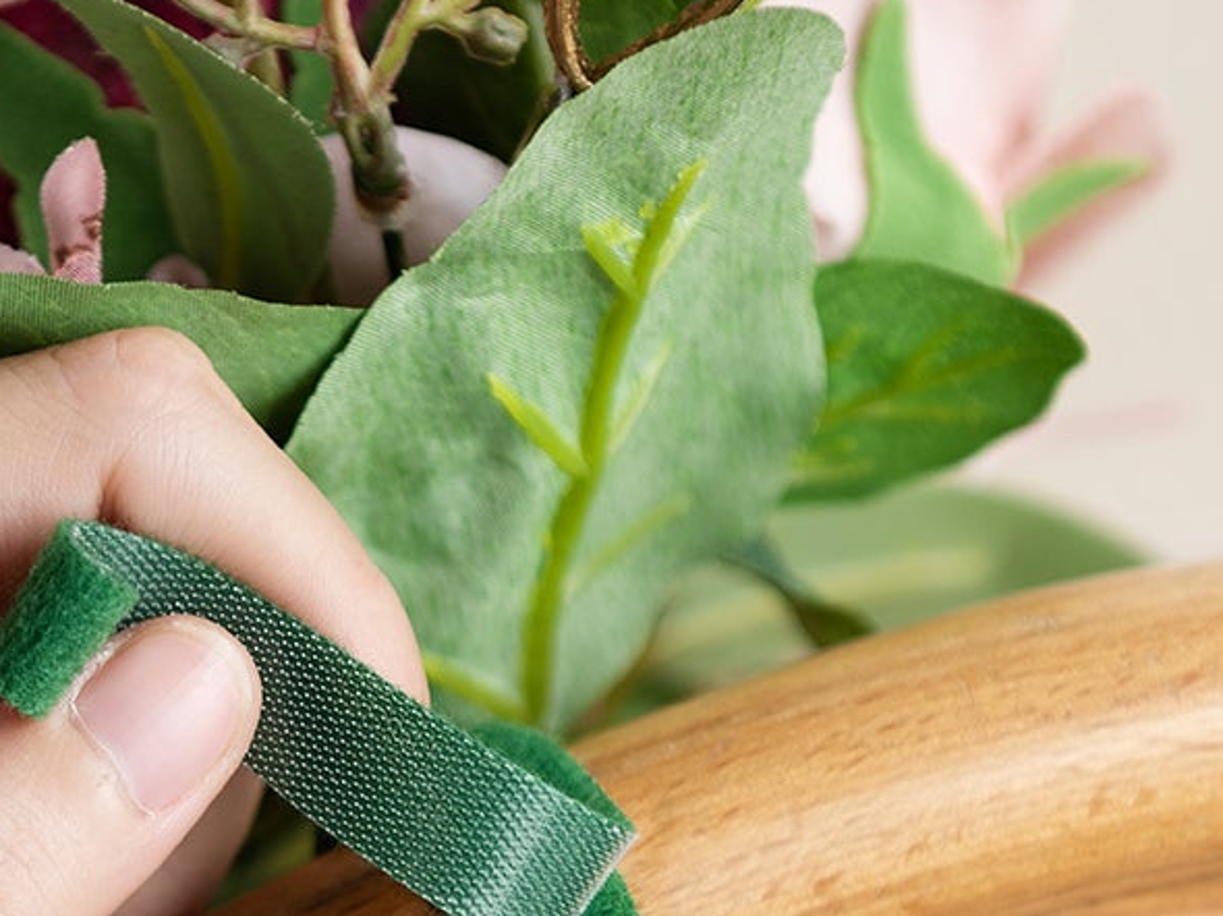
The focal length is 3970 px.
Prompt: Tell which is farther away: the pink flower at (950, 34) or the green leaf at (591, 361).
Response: the pink flower

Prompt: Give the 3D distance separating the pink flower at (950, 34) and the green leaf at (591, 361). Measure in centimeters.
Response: roughly 8.5 cm

